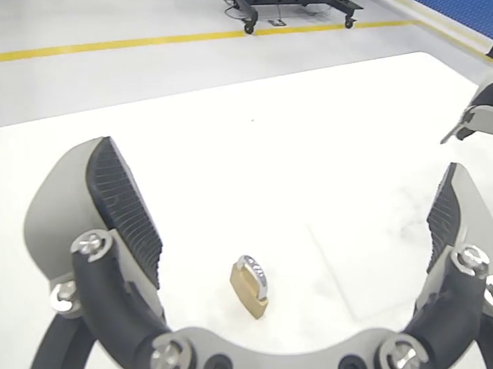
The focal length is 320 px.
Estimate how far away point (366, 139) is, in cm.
50.3
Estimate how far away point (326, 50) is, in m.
2.324
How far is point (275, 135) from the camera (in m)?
0.463
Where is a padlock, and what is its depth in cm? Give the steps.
Position in the image: (250, 288)
Endpoints: (236, 261), (266, 307)
Apparent size = sqrt((266 - 236)**2 + (307 - 261)**2) = 55 px
Real size ~ 4.5 cm
Depth = focal length * real size / apparent size = 320 * 4.5 / 55 = 26.2 cm
